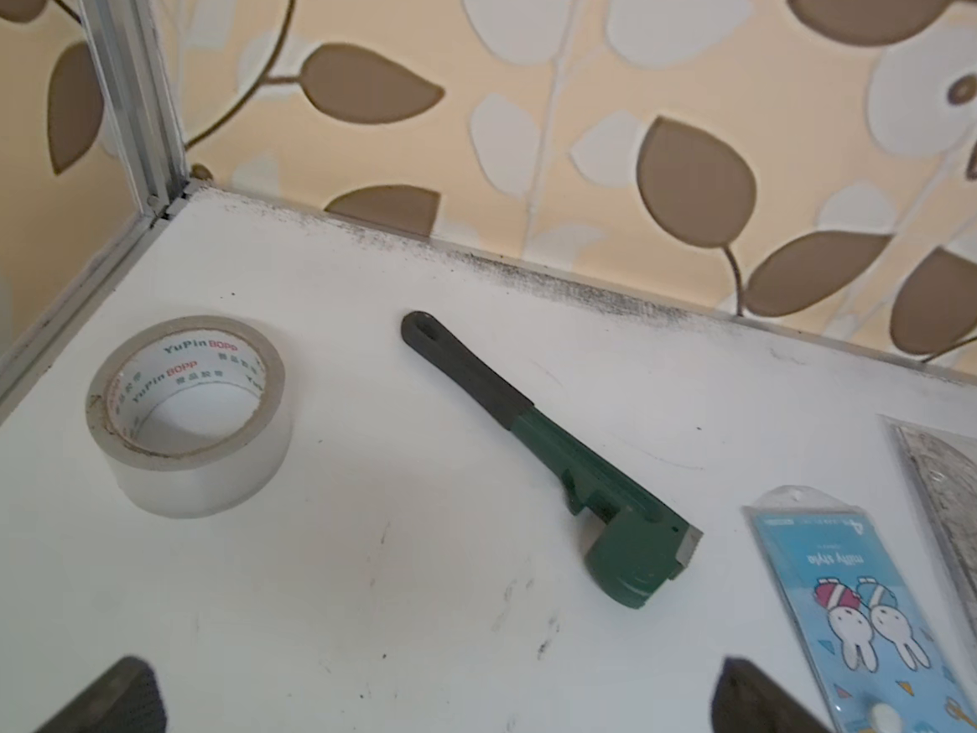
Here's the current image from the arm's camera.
Operator: If I wanted my jaws lined up with the green pipe wrench at (x=563, y=464), how far would I slide sideways in millimetres? Say it as you would aloud.
Robot: Right: seventy-five millimetres.
Operator: what's the forward distance to the green pipe wrench at (x=563, y=464) from the fingertips along the tool axis
In millimetres, please. Say it as you would aloud.
Robot: Two hundred ten millimetres.
